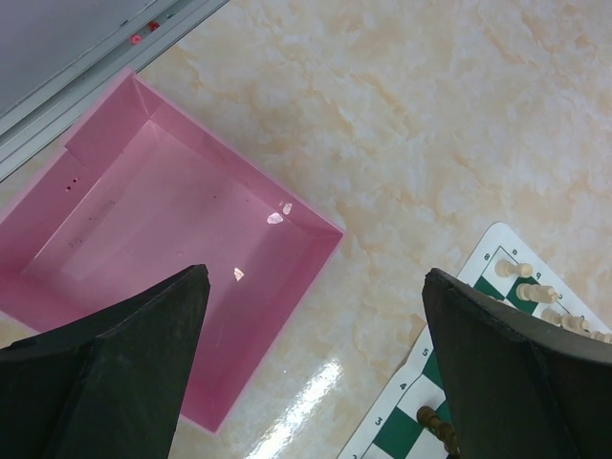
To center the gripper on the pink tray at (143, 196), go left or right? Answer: Left.
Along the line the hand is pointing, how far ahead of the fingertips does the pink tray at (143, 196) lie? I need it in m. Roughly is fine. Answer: 0.12 metres.
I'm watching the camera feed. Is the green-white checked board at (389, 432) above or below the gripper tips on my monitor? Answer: Below.
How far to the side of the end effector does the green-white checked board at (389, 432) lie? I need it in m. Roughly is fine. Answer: Right: 0.07 metres.
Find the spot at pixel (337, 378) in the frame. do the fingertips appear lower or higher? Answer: Higher.
